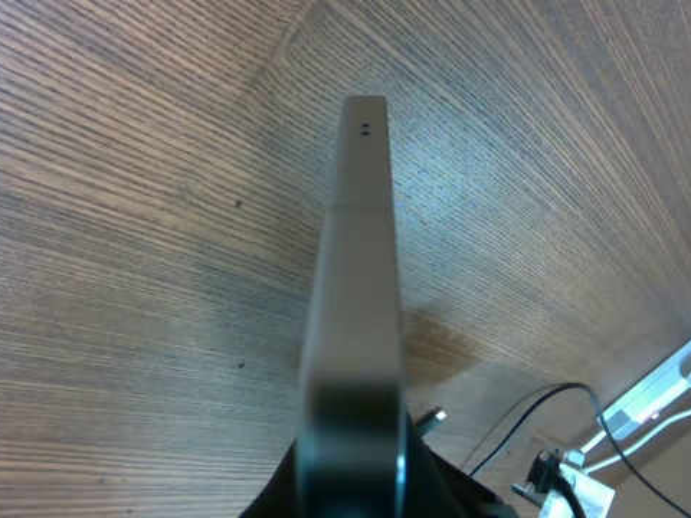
**Question:** Depth reading at the spot at pixel (x=613, y=143)? Use a full sentence.
**Answer:** Looking through the camera, the spot at pixel (x=613, y=143) is about 23.9 cm away.

**Question:** Can you tell me whether the spot at pixel (x=553, y=282) or the spot at pixel (x=66, y=153) is closer to the camera? Use a full sentence.
**Answer:** For the spot at pixel (x=553, y=282) versus the spot at pixel (x=66, y=153), closer to the camera is the spot at pixel (x=66, y=153).

**Question:** Report the depth value at the spot at pixel (x=654, y=219). Use a full sentence.
**Answer:** The camera sees the spot at pixel (x=654, y=219) at a depth of 30.2 cm.

**Question:** Depth reading at the spot at pixel (x=601, y=232)? Use a full sentence.
**Answer:** Measured from the camera, the spot at pixel (x=601, y=232) is 28.7 cm away.

**Question:** Seen from the camera, which is farther off, the spot at pixel (x=213, y=167) or the spot at pixel (x=687, y=81)? Use a full sentence.
**Answer:** Depth comparison of the spot at pixel (x=213, y=167) and the spot at pixel (x=687, y=81): the farther is the spot at pixel (x=687, y=81).

